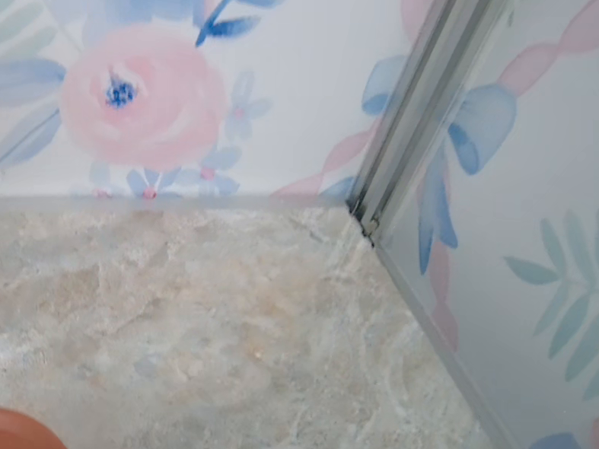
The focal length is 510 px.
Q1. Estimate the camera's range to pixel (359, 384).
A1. 38.2cm

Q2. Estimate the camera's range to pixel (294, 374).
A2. 36.8cm

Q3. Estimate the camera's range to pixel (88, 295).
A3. 35.9cm

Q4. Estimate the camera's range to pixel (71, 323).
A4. 33.5cm

